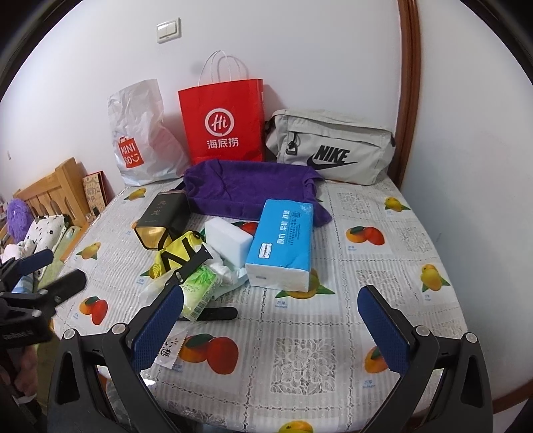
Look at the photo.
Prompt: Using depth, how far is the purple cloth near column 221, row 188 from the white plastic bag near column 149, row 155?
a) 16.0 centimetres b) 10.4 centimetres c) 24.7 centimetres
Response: c

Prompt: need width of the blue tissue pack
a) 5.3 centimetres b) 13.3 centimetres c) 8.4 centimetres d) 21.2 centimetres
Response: c

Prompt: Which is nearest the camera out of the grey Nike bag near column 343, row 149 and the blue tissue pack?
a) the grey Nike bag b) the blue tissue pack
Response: b

